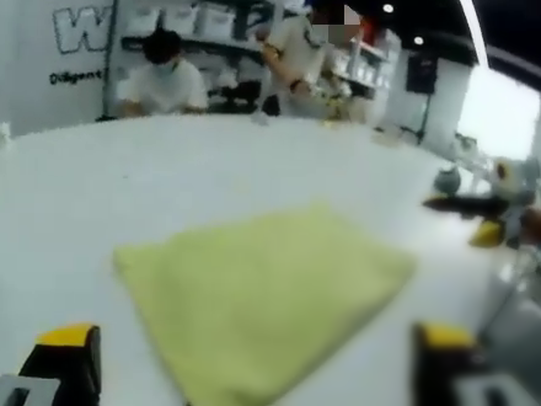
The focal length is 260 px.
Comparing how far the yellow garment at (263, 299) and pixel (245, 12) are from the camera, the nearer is the yellow garment at (263, 299).
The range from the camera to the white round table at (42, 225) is 28 centimetres.
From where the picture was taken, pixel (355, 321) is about 26 centimetres away.
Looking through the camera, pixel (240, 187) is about 51 centimetres away.
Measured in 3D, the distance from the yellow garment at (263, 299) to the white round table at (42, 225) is 35 centimetres.
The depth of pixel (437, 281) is 35 centimetres.
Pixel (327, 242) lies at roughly 39 centimetres from the camera.
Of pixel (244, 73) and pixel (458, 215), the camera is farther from pixel (244, 73).
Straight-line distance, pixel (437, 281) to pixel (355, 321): 20 centimetres.
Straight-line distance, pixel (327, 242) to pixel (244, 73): 300 centimetres.
